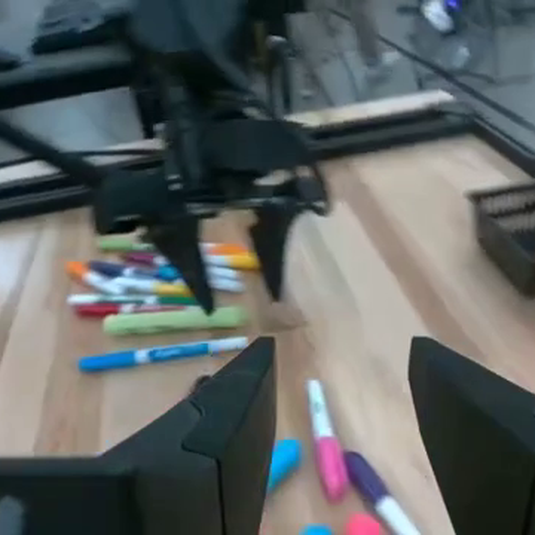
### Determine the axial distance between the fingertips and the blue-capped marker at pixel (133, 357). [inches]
approximately 9.5in

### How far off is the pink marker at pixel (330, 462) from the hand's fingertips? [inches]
approximately 8.6in

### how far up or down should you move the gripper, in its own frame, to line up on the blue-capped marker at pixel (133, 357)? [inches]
down: 5.8in

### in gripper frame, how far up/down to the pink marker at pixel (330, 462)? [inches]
down: 6.5in

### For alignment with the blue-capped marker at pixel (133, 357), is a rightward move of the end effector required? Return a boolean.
false

